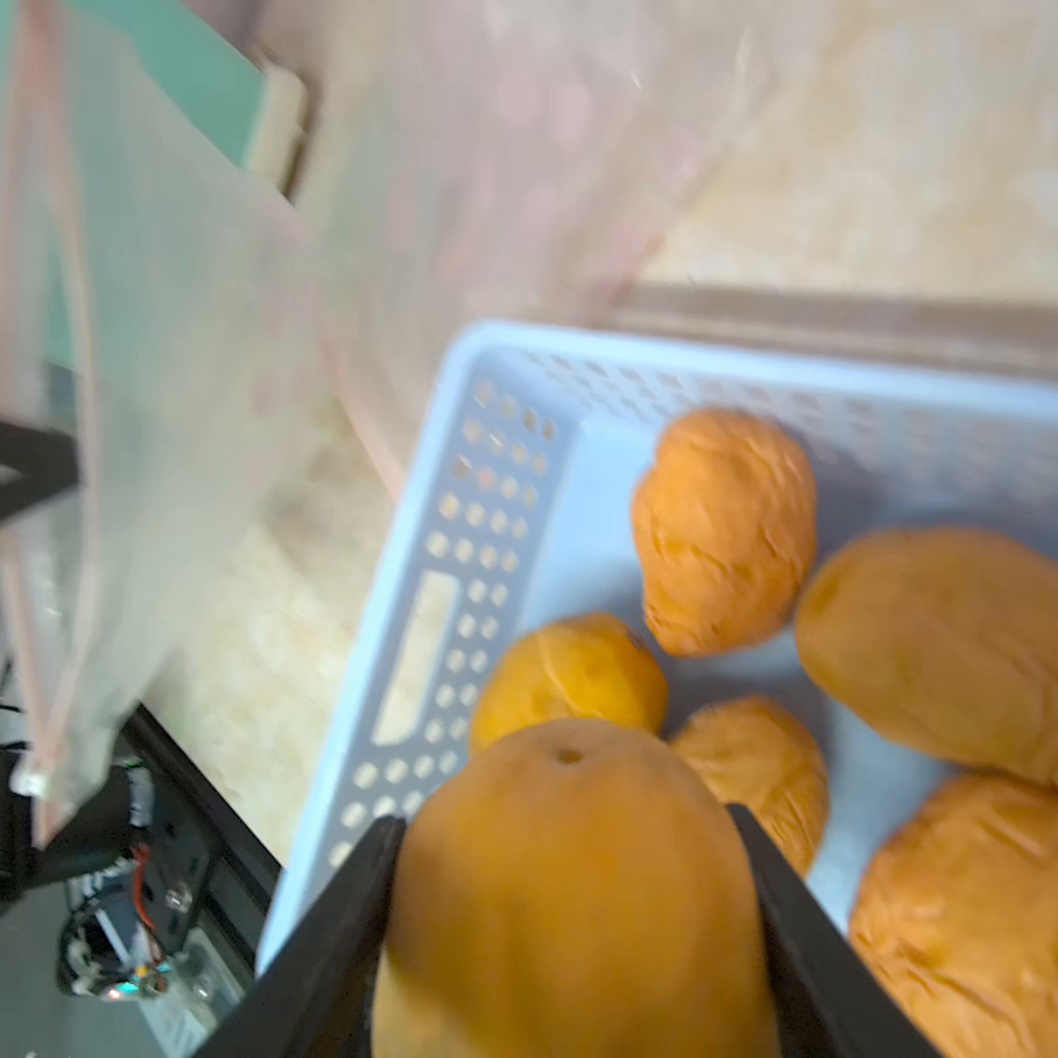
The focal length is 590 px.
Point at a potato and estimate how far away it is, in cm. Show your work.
Location: (993, 659)
Edges: (963, 764), (1036, 553)
Size in the image = √((1036 - 963)² + (764 - 553)²) = 223 px
Physical size ≈ 5.6 cm
Distance from the camera = focal length · physical size / size in the image = 590 · 5.6 / 223 = 14.8 cm
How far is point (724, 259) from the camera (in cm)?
26.9
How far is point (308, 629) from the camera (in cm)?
37.2
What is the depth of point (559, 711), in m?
0.202
